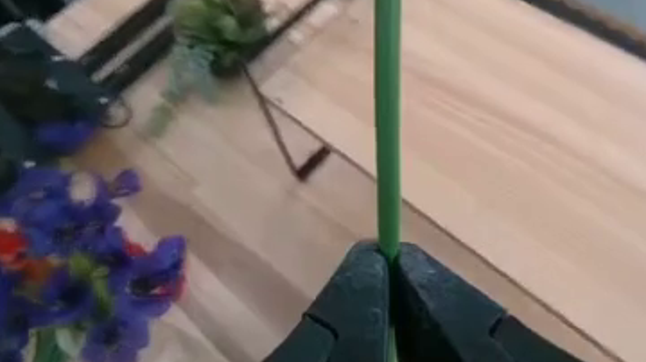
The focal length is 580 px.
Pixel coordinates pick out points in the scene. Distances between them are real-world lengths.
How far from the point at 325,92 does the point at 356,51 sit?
46mm

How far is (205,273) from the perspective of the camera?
567 mm

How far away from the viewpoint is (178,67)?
67.8 cm

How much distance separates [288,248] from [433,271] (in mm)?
477

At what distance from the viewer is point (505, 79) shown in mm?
428

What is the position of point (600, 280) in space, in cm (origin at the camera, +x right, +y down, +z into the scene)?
(16.8, 6.0, 34.6)

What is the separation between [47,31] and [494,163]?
2.061 ft

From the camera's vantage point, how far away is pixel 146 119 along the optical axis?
0.670 meters

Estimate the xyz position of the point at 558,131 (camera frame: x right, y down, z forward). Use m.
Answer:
(0.165, -0.035, 0.399)

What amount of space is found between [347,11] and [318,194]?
0.184m

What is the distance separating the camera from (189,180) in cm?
62.0

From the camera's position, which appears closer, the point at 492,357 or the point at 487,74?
the point at 492,357

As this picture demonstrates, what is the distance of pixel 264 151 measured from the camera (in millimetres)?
620

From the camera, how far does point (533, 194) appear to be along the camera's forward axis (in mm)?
381

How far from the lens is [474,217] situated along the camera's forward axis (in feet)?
1.253

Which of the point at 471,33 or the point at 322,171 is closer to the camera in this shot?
the point at 471,33

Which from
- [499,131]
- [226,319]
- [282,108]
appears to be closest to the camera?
[499,131]
